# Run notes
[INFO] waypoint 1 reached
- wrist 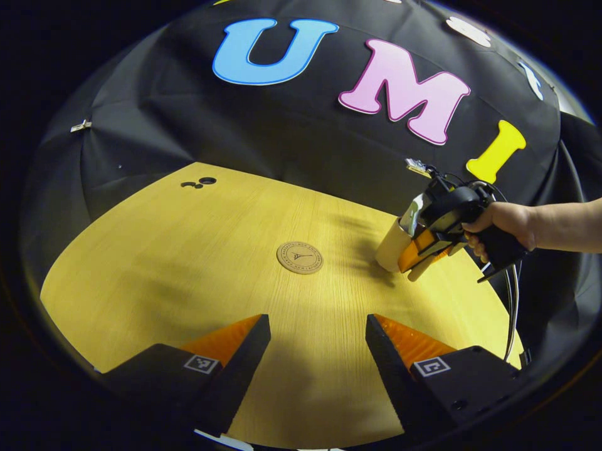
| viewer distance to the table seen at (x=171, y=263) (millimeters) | 267 |
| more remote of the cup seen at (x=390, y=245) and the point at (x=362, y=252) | point at (x=362, y=252) |
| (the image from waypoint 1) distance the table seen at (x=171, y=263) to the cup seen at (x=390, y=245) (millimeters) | 377 |
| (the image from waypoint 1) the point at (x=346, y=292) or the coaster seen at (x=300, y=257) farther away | coaster seen at (x=300, y=257) |
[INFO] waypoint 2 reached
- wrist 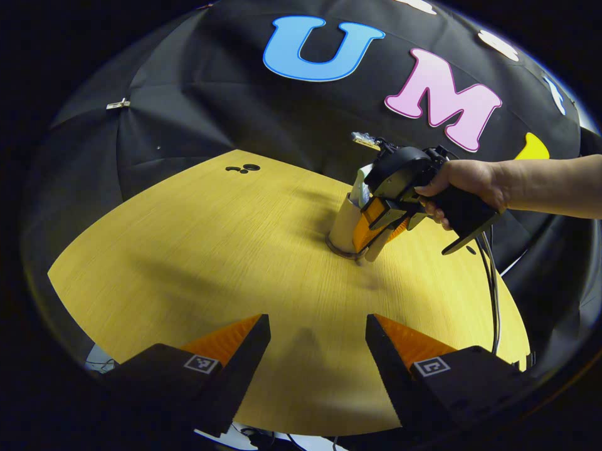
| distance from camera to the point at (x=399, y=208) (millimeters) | 232 |
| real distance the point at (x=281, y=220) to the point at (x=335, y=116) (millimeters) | 399 |
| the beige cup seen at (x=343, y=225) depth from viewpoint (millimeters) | 333 |
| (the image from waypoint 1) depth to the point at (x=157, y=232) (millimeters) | 312 |
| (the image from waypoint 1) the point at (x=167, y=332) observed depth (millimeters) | 171 |
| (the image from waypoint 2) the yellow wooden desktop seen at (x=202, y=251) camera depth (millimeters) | 271 |
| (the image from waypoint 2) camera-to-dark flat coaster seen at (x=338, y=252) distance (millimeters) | 350 |
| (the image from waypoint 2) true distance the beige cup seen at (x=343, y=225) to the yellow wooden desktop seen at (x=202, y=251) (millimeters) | 230 |
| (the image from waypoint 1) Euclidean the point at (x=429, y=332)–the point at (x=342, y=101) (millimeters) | 636 |
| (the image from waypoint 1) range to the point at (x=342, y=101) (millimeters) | 436 |
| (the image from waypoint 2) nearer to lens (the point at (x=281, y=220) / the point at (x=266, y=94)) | point at (x=281, y=220) |
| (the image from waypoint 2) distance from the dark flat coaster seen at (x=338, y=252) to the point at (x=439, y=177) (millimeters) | 223 |
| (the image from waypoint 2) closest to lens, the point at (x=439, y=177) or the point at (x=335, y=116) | point at (x=439, y=177) |
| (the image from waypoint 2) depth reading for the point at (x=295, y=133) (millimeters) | 582 |
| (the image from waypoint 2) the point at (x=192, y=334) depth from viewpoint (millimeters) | 164 |
